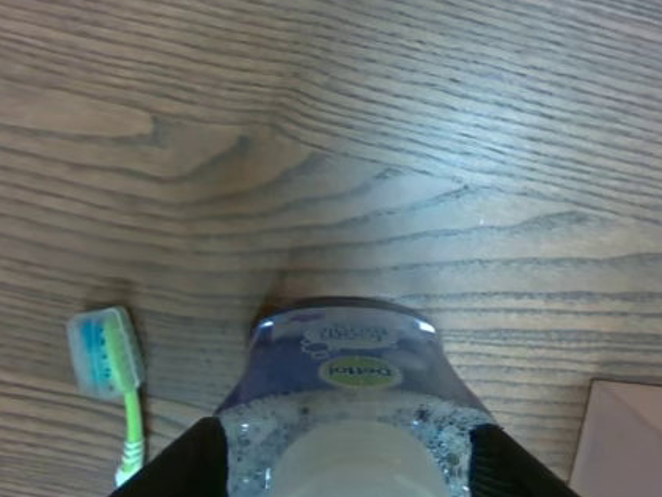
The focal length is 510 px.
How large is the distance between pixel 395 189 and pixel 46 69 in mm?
148

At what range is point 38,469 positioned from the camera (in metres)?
0.236

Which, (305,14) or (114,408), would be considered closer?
(305,14)

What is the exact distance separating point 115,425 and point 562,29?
25.7 centimetres

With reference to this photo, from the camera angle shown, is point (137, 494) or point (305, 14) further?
point (305, 14)

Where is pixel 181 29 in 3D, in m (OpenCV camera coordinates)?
(-0.059, -0.087, 0.206)

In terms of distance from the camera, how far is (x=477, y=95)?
0.685ft

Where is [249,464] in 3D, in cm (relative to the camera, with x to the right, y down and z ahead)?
(-2.0, 5.2, 12.3)

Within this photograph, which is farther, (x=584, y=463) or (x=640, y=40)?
(x=584, y=463)

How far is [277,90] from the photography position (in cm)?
20.9

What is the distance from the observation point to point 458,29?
8.07 inches

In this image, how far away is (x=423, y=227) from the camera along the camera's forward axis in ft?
0.713

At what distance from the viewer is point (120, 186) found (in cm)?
21.6

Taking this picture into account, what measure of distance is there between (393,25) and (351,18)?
0.017 m

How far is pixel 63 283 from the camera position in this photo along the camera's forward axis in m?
0.222

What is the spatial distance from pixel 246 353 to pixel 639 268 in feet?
0.584

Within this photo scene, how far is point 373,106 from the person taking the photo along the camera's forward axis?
21.0cm

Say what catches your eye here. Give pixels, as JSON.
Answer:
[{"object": "small clear bottle", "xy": [349, 368]}]
